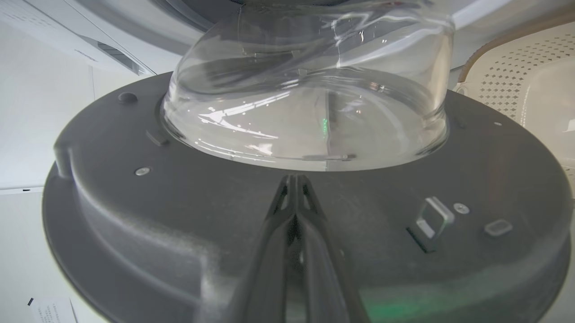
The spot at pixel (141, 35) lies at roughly 0.29 meters from the camera.
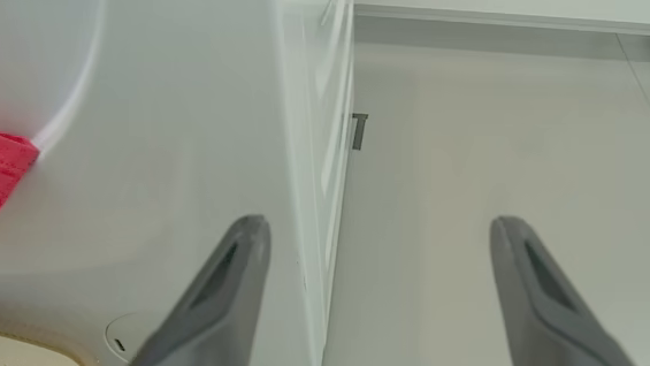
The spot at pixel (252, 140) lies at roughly 0.28 meters from the camera.
